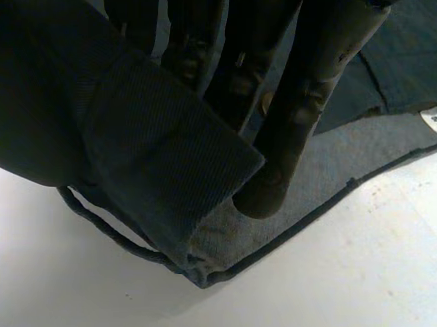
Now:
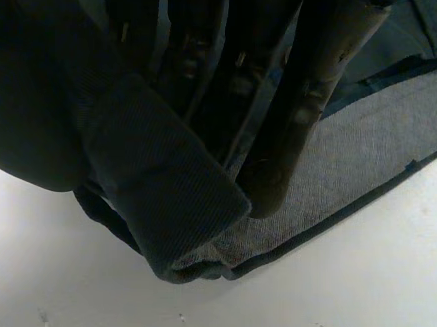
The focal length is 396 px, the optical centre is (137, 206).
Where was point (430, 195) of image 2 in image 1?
[356, 226]
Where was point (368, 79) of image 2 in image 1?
hidden
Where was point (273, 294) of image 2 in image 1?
out of view
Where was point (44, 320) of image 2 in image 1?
out of view
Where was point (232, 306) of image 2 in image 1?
out of view
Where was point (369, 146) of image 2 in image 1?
[300, 179]
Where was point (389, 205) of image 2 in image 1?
[316, 237]
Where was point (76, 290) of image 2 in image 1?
out of view
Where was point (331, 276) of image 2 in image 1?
[255, 308]
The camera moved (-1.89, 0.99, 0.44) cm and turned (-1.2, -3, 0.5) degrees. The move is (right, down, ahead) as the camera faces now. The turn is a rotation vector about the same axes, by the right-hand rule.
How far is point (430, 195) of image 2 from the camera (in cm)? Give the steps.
In image 1: (356, 226)
Lens distortion: small
Corrected for the turn = (356, 226) rotated by (1.2, 3, -0.5) degrees = (384, 216)
Disparity in x = 384 - 430 = -46 px
Pixels from centre = 384 - 137 = 247 px
Depth = (focal length * move right - pixels from centre * move ahead) / disparity = (396 * (-1.89) - 247 * 0.44) / (-46) = (-748.44 - 108.68) / (-46) = -857.12 / (-46) = 18.6 cm
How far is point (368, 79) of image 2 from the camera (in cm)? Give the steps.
In image 1: hidden, so can't triangulate
Depth ~ 19.9 cm
